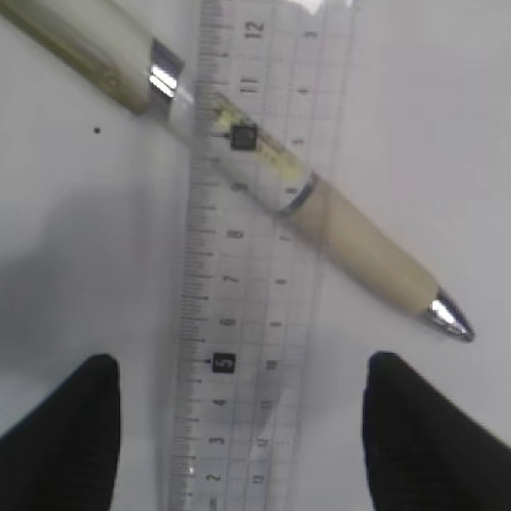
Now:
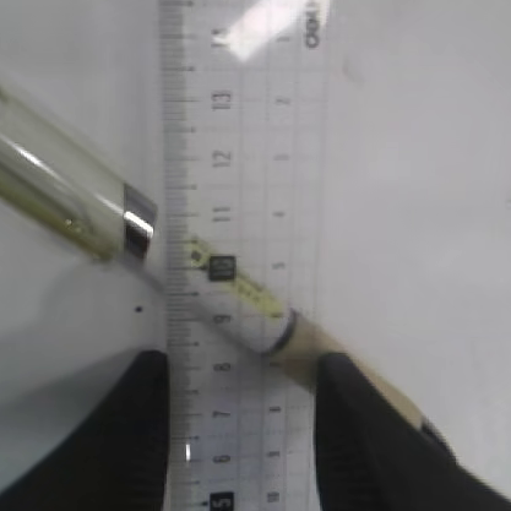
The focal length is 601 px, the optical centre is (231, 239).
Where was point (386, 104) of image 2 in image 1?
out of view
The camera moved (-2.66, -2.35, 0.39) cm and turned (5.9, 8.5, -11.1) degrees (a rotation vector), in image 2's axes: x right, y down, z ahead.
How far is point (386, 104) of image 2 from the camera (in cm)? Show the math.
Match in image 1: out of view, so can't triangulate
Depth by eye ~ 12.3 cm
